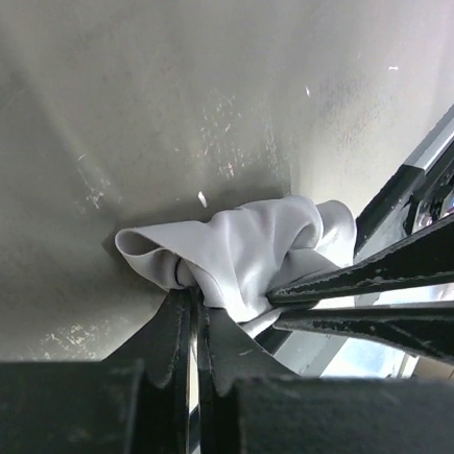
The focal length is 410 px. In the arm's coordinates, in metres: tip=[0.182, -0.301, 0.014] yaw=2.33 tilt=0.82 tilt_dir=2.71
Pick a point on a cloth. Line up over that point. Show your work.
Cloth: pixel (256, 247)
Going straight down, the gripper lands at: (180, 282)
Error right in the image ≈ 0.016 m
Error up in the image ≈ 0.018 m
Image right, in the arm's axes = (cos(yaw), sin(yaw)) = (cos(2.33), sin(2.33)) = (-0.688, 0.725)
Image up, in the arm's axes = (-sin(yaw), cos(yaw)) = (-0.725, -0.688)
Move = error right × image right + error up × image up = 0.016 × (-0.688, 0.725) + 0.018 × (-0.725, -0.688) = (-0.024, -0.001) m
Target = tip + move = (0.182, -0.301) + (-0.024, -0.001) = (0.158, -0.302) m
Length of the move = √((-0.024)² + (-0.001)²) = 0.024 m
Lined up before moving (within 0.02 m)? 0.024 ≥ 0.02, so no
